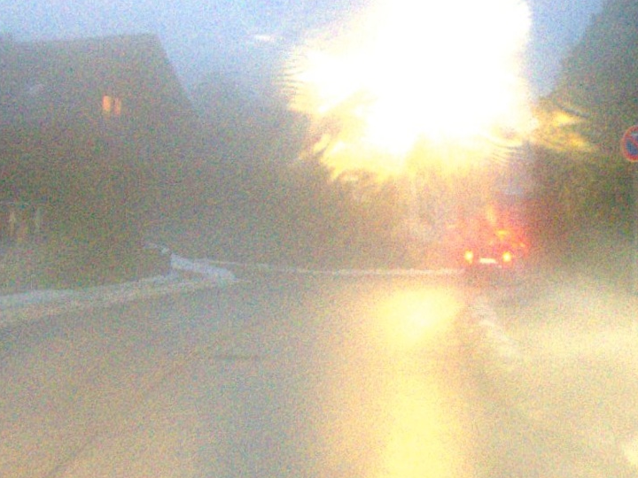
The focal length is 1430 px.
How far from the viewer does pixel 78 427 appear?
36.7 feet

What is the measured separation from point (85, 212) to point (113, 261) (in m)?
2.99

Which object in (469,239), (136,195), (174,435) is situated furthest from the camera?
(469,239)

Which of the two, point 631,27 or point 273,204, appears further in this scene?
point 273,204

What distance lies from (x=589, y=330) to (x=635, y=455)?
10.7 metres

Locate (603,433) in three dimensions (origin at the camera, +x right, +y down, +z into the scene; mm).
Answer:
(2138, 1395, 10673)

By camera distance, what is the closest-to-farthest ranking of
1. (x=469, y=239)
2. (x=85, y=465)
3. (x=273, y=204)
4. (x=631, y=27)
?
(x=85, y=465), (x=631, y=27), (x=469, y=239), (x=273, y=204)

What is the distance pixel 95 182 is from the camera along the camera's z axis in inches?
1274

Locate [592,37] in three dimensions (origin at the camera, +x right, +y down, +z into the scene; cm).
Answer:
(541, -380, 2809)

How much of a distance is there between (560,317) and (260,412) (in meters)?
13.8

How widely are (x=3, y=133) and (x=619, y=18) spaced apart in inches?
599

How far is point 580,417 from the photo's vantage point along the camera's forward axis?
37.5 ft

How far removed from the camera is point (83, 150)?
112ft

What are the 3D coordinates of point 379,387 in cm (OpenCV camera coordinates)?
(61, 141, 1430)

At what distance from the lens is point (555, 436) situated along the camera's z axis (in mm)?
11047

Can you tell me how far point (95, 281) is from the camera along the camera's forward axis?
3301 cm

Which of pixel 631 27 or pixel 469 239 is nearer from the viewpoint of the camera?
pixel 631 27

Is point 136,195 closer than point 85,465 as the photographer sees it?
No

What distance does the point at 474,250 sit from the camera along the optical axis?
157 ft

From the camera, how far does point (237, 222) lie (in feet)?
181

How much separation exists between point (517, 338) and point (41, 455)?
32.4ft

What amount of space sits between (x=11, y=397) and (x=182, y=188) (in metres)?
42.0

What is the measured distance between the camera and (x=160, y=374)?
1516 centimetres
